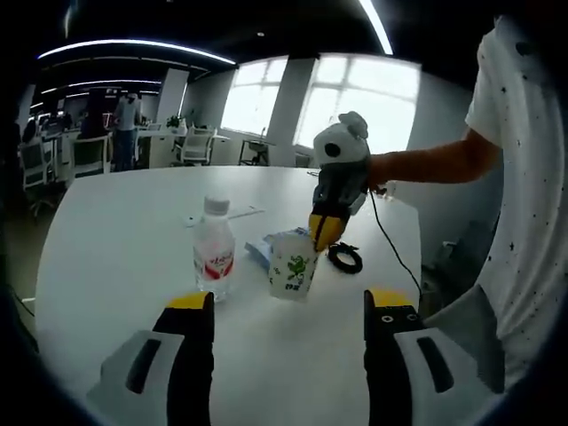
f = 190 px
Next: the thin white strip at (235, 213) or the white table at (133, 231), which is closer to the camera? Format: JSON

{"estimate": "white table"}

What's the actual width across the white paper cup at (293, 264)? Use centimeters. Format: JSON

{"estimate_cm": 5.8}

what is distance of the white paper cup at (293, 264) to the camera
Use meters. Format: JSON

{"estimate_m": 0.229}

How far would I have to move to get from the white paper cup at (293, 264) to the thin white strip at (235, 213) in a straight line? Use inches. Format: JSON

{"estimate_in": 15.4}

